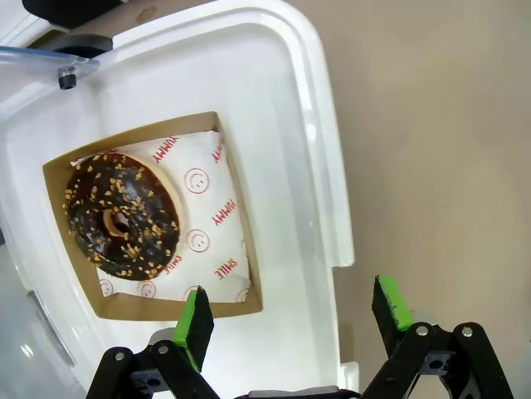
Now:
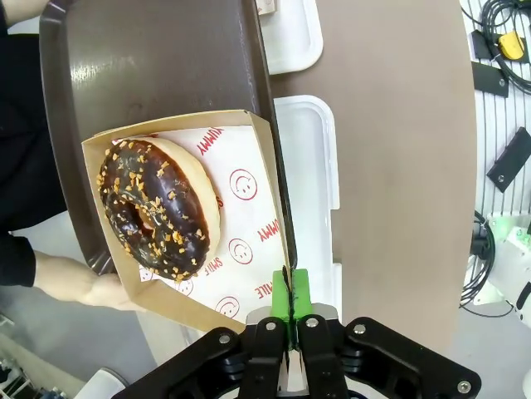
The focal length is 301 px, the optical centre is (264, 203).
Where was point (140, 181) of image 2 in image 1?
moved
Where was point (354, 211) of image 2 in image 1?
[378, 259]
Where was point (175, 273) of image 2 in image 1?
moved
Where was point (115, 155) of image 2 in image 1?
moved
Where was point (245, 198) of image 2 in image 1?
moved
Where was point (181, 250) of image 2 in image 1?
moved
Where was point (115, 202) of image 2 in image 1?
moved
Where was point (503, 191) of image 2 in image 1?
out of view
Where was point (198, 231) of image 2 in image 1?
moved
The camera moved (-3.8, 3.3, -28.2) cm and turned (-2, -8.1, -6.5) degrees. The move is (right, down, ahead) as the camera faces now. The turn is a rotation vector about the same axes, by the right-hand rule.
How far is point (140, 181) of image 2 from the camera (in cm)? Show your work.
Same point in image 1: it moved, so can't triangulate
Estimated depth ≈ 14.8 cm
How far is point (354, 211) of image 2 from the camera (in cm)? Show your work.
Same point in image 1: (378, 259)
Lens distortion: too large to triangulate
Estimated depth ≈ 48.7 cm
